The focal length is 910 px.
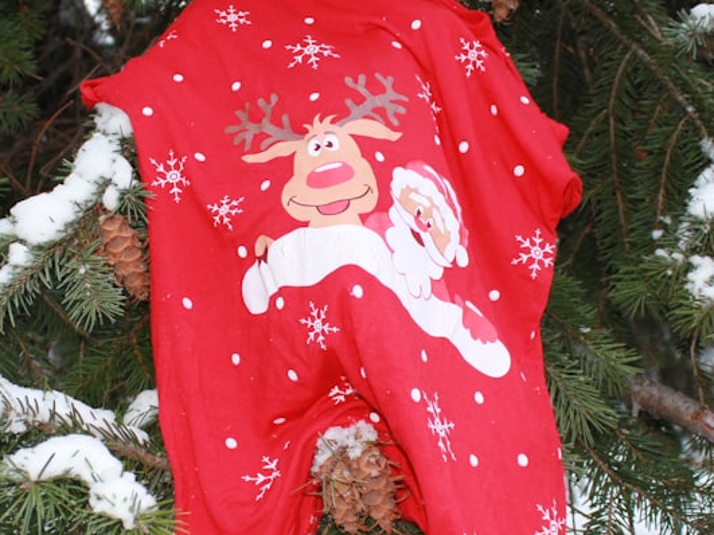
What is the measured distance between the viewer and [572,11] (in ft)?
4.59

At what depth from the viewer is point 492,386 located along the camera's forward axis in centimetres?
95

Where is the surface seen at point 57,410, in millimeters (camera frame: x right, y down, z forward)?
(-263, 126, 783)

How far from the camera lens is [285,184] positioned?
939 mm

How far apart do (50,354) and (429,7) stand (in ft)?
2.19

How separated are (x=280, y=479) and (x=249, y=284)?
0.20 meters

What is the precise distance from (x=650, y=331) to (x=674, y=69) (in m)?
0.99

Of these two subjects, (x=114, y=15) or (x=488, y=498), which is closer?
(x=488, y=498)

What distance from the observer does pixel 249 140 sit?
1.00m

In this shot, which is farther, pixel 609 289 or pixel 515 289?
pixel 609 289

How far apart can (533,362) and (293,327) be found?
305mm

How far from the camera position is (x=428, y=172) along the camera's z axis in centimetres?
97

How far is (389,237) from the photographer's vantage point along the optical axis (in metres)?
0.89

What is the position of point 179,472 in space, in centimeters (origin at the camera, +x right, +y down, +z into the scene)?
(-17, 20, 86)

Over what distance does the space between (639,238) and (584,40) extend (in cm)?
51

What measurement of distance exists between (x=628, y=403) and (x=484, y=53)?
0.51m

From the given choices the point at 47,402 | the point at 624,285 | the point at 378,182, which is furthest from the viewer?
the point at 624,285

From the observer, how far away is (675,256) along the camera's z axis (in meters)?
1.07

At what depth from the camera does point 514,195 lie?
1.09 metres

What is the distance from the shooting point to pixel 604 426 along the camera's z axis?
1121 millimetres

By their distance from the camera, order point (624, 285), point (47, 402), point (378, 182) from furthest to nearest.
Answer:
point (624, 285) → point (378, 182) → point (47, 402)

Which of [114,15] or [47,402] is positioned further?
[114,15]

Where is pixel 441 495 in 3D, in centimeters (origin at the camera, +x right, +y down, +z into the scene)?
(7, 20, 81)
